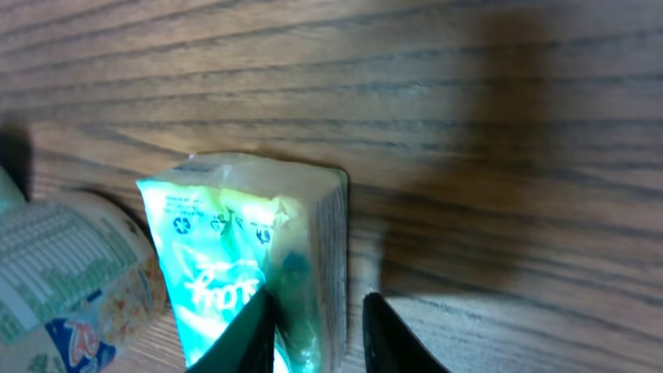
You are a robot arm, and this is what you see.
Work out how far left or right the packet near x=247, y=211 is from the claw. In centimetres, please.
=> 2.0 cm to the left
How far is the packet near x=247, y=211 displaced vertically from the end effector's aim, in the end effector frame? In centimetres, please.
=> 3.1 cm up
